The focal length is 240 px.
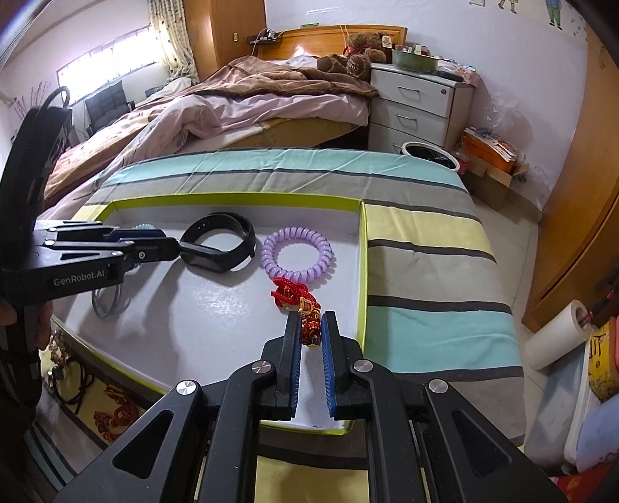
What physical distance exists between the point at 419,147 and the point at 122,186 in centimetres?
102.6

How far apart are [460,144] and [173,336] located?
4.204ft

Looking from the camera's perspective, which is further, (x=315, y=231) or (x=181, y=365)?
(x=315, y=231)

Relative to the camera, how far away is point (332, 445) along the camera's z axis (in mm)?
96

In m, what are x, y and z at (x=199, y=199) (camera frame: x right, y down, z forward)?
(-0.099, -0.047, 0.200)

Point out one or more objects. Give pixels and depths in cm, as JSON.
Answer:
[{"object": "red-and-gold charm", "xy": [299, 305], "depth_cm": 14.6}]

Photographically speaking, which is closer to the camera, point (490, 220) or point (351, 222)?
point (351, 222)

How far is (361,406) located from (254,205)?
16.8cm

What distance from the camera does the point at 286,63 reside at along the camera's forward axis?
137.3cm

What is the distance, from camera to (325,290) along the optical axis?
161 mm

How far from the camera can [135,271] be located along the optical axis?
17.8 cm

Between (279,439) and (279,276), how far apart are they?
10.5 cm

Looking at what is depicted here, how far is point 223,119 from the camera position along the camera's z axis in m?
0.701

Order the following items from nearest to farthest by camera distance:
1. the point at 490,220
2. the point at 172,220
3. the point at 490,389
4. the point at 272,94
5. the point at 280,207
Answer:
1. the point at 490,389
2. the point at 280,207
3. the point at 172,220
4. the point at 272,94
5. the point at 490,220

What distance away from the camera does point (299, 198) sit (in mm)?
184

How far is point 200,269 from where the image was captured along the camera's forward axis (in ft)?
0.580

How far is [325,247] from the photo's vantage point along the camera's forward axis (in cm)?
17.8

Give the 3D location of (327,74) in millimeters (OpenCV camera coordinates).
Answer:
(89, -865, 953)
